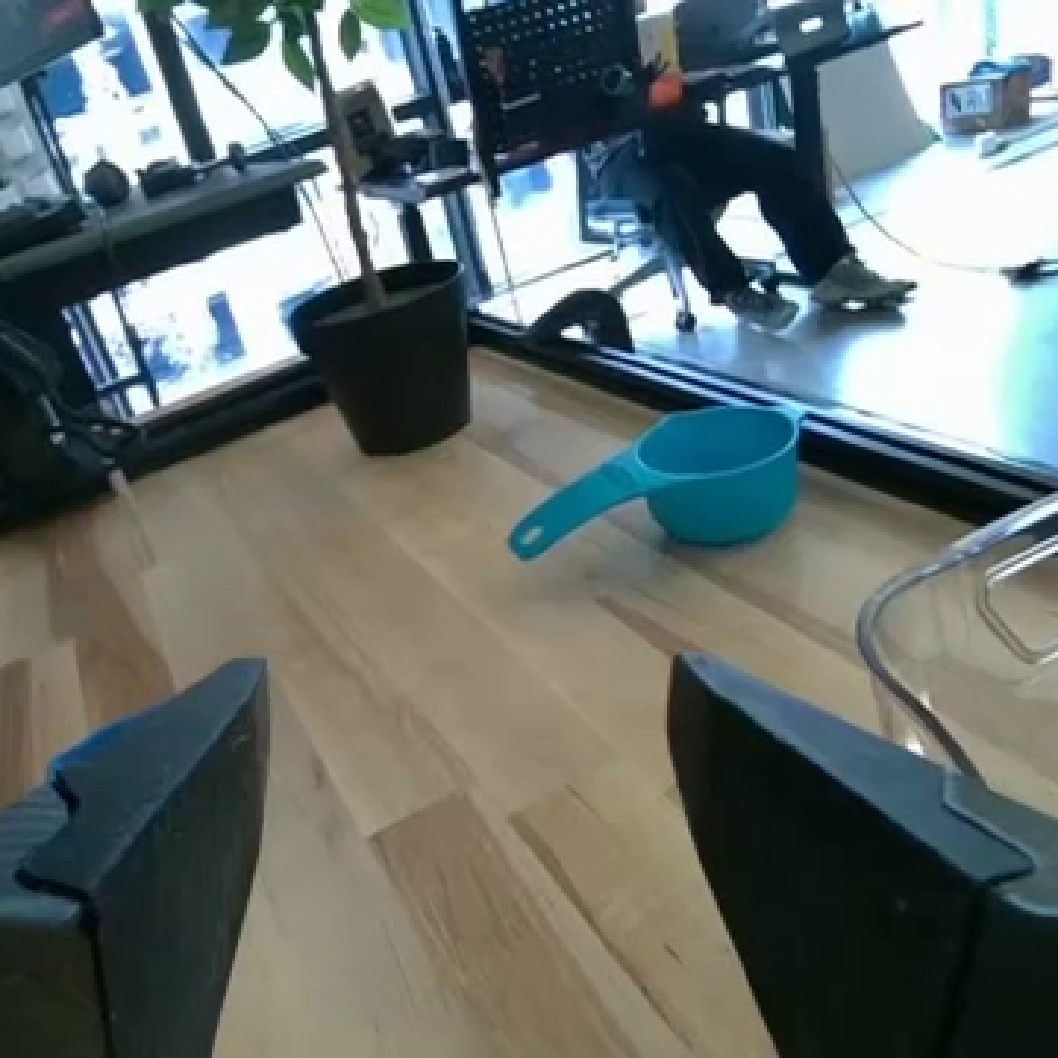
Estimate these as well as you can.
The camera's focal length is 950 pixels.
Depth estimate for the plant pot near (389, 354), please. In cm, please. 59.3 cm
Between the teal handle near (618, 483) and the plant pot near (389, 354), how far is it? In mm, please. 221 mm
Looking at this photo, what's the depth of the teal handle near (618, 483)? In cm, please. 41.8 cm
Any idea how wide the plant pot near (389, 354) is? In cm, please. 9.7 cm
